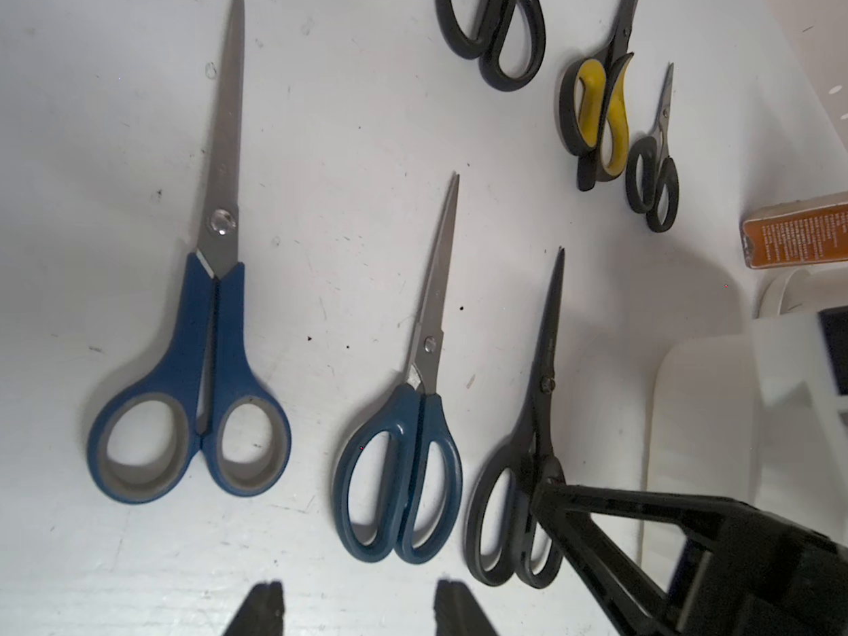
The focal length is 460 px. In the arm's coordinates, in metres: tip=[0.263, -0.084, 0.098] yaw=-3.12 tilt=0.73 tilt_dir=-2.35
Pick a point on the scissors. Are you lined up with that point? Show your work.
Scissors: at (213, 274)
Where the gripper would land, going straight down: (242, 496)
Error right in the picture: about -0.009 m
Error up in the picture: about 0.073 m
Picture right, in the arm's axes = (cos(yaw), sin(yaw)) = (cos(-3.12), sin(-3.12)) = (-1.000, -0.022)
Picture up, in the arm's axes = (-sin(yaw), cos(yaw)) = (0.022, -1.000)
Move = error right * picture right + error up * picture up = -0.009 * (-1.000, -0.022) + 0.073 * (0.022, -1.000) = (0.011, -0.073) m
Goal = tip + move = (0.263, -0.084) + (0.011, -0.073) = (0.274, -0.157) m
Distance to move = sqrt(0.011^2 + (-0.073)^2) = 0.074 m
Lined up (within 0.02 m)? 0.074 >= 0.02, so no
